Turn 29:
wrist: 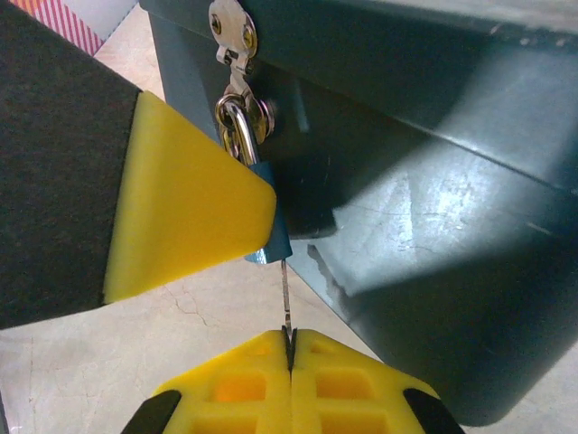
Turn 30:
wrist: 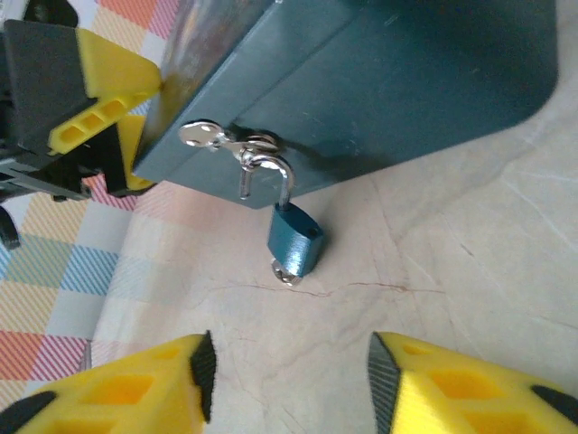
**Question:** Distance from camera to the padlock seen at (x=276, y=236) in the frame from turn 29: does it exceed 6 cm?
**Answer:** Yep.

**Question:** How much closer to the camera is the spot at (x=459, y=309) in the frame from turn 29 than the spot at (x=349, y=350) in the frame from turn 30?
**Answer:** 6.1 cm.

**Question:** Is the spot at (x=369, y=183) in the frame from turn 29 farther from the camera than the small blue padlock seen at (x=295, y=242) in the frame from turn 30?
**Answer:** Nope.

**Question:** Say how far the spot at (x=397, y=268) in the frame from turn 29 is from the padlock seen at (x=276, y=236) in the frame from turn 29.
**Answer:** 3.0 cm.

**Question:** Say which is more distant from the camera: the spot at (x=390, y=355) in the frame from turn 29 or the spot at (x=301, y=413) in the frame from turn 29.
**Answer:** The spot at (x=390, y=355) in the frame from turn 29.

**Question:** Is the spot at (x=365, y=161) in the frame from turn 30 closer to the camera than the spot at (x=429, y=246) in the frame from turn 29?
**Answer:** Nope.

